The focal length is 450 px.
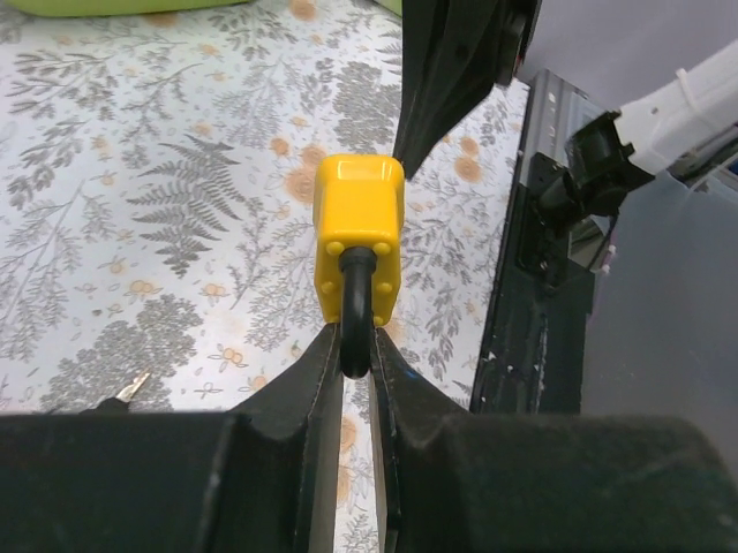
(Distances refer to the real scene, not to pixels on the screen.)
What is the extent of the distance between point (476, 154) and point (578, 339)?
0.264m

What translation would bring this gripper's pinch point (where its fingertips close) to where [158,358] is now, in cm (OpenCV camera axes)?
(-16.1, 4.5, 21.4)

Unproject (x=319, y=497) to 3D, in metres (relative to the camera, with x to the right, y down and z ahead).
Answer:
(-0.007, 0.037, 0.077)

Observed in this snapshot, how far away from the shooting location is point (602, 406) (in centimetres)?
50.2

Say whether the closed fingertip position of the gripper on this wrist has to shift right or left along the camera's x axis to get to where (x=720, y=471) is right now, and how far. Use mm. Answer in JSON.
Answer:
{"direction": "right", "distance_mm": 27}

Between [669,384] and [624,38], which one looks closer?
[669,384]

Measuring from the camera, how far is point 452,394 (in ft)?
1.448

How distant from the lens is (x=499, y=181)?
0.588 meters

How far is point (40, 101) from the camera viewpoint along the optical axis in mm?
416

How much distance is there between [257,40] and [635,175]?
0.454 metres

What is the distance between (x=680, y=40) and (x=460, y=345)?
0.567m

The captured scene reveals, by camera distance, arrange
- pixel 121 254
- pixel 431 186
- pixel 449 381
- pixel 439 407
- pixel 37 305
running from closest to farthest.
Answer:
pixel 439 407, pixel 37 305, pixel 121 254, pixel 449 381, pixel 431 186

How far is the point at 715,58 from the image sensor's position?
39.6 centimetres

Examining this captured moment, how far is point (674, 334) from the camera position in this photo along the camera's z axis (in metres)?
0.591

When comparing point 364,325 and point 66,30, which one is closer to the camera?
point 364,325

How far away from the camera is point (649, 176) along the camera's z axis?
1.520 feet

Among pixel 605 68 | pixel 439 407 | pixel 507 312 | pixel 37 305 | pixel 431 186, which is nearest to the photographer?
pixel 439 407

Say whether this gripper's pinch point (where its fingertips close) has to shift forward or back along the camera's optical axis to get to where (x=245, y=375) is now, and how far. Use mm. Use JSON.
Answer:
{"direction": "forward", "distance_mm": 232}

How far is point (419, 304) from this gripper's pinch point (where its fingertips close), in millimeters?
327

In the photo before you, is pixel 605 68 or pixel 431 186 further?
pixel 605 68

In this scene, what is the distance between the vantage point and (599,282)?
579mm

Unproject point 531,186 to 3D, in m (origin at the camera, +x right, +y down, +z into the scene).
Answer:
(0.227, -0.126, 0.598)

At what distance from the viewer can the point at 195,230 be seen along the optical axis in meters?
0.418

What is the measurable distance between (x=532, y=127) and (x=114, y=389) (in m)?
0.625

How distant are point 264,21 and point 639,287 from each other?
23.53 inches

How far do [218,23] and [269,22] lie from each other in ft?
0.210

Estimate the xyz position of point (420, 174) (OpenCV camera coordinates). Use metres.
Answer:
(0.073, -0.128, 0.544)
